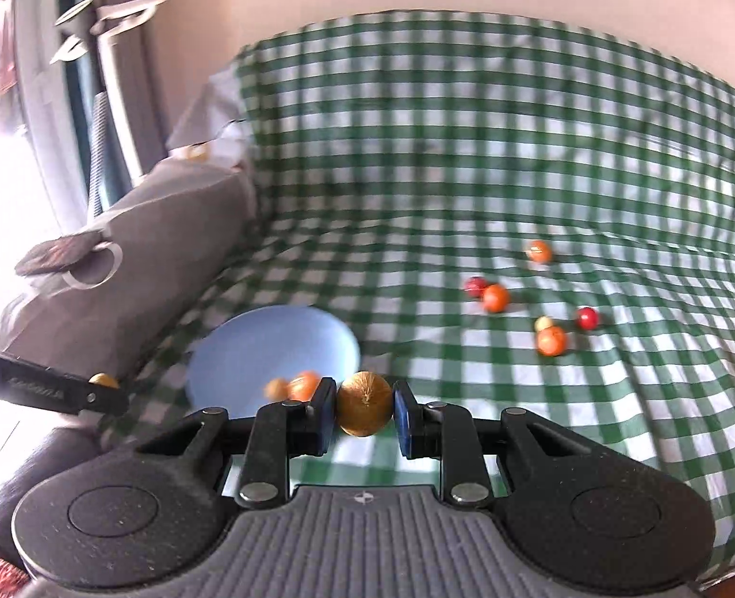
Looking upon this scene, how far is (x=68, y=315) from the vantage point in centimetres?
29.7

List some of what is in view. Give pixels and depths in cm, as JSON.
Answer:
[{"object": "blue plate", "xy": [273, 343], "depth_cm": 43.0}]

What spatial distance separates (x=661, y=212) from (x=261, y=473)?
2.712 feet

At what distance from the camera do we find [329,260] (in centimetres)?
58.8

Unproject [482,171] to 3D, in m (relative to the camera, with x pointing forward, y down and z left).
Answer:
(0.631, -0.245, -0.221)

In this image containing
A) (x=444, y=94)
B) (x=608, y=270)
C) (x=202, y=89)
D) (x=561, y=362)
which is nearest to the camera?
(x=561, y=362)

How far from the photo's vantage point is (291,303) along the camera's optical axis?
0.50 m

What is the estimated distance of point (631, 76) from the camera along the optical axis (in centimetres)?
46.2

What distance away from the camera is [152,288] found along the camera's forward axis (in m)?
0.42

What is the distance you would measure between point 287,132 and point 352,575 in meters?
0.76

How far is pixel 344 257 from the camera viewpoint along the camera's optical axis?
1.943 ft

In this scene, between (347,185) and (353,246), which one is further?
(347,185)

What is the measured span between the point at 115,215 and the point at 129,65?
0.64m

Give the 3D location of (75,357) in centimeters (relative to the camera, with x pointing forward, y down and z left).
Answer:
(28.7, 6.2, 31.6)

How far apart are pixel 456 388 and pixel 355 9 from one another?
82.4 centimetres

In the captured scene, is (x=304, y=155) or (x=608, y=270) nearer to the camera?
(x=608, y=270)

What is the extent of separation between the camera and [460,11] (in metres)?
0.52

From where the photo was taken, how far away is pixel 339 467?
0.30 m
